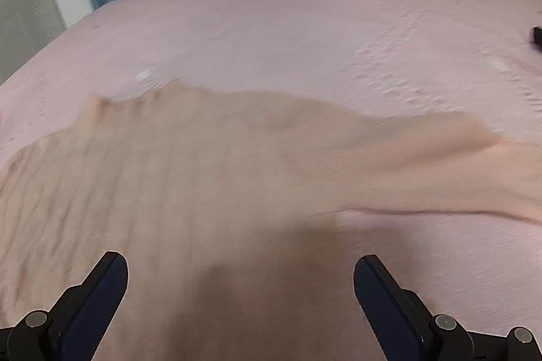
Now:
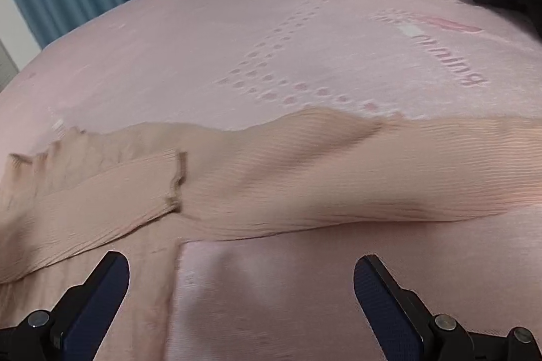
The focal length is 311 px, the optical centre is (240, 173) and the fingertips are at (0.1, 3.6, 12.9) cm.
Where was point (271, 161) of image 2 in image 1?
[424, 149]
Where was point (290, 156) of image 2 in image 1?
[438, 149]
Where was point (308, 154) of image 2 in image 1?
[450, 149]
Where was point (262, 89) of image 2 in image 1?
[384, 85]
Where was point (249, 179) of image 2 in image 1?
[404, 161]
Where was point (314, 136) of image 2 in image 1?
[460, 137]
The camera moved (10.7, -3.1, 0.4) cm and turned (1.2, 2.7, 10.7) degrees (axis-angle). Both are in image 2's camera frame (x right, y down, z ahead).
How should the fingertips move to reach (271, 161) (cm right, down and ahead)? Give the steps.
In image 1: (424, 149)
Lens distortion: too large to triangulate
Depth ≈ 21.5 cm
Right of the camera = (x − centre x) × depth ÷ focal length = (271 − 240) × 21.5 ÷ 311 = 2.1 cm
Down from the camera = (y − centre y) × depth ÷ focal length = (161 − 173) × 21.5 ÷ 311 = -0.8 cm
Offset = (right, down, depth) − fingertips = (2.1, -0.8, 21.5) − (0.1, 3.6, 12.9) = (2.0, -4.4, 8.6) cm
Between the fingers? no
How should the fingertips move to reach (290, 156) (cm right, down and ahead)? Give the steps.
In image 1: (438, 149)
Lens distortion: too large to triangulate
Depth ≈ 21.2 cm
Right of the camera = (x − centre x) × depth ÷ focal length = (290 − 240) × 21.2 ÷ 311 = 3.4 cm
Down from the camera = (y − centre y) × depth ÷ focal length = (156 − 173) × 21.2 ÷ 311 = -1.2 cm
Offset = (right, down, depth) − fingertips = (3.4, -1.2, 21.2) − (0.1, 3.6, 12.9) = (3.3, -4.8, 8.3) cm
Between the fingers? no
